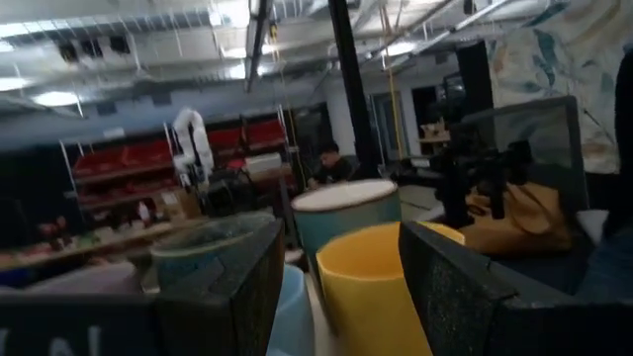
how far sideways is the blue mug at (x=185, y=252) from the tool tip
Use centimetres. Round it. 10 cm left.
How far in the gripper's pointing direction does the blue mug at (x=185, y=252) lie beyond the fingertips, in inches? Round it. Approximately 4 in.
